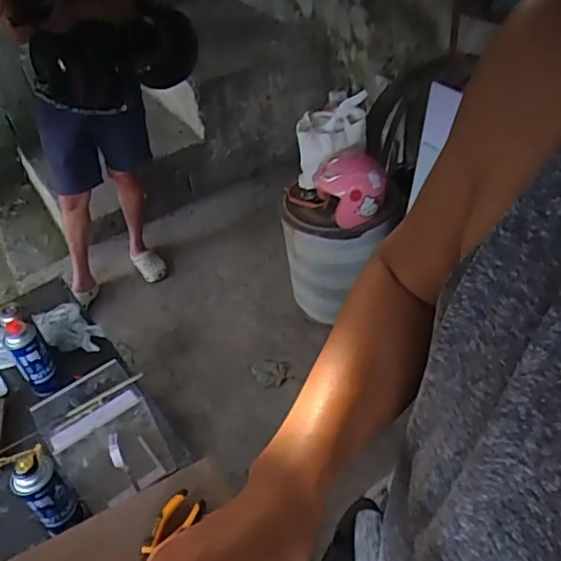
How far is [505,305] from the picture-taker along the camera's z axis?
10.81 inches

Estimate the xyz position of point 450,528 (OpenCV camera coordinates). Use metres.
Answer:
(0.100, 0.145, 0.328)

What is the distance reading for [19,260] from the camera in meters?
2.681

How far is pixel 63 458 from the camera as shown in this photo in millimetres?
870

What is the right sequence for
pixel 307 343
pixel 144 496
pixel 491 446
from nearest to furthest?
pixel 491 446, pixel 144 496, pixel 307 343

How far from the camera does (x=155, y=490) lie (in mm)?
803

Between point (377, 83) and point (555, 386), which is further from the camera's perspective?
point (377, 83)

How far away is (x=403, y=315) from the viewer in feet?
1.427

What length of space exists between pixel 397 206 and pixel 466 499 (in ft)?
5.141

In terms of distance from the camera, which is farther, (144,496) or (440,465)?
(144,496)

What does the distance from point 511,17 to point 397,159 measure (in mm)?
2097

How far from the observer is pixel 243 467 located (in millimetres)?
1643

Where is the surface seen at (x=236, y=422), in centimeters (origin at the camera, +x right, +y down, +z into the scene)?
(-14.0, 44.7, 176.1)

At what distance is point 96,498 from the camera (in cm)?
107.8

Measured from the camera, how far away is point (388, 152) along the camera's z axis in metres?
2.305

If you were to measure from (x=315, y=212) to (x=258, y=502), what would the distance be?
1.549 metres

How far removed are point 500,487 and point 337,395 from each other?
13.1 cm

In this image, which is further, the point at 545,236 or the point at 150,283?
the point at 150,283

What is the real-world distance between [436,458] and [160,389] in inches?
67.48

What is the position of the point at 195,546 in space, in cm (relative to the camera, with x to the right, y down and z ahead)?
(-4.6, 14.3, 30.1)

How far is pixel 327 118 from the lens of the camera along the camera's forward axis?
1889 mm

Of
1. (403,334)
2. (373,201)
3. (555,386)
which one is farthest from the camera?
(373,201)

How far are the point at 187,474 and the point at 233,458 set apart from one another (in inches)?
35.28
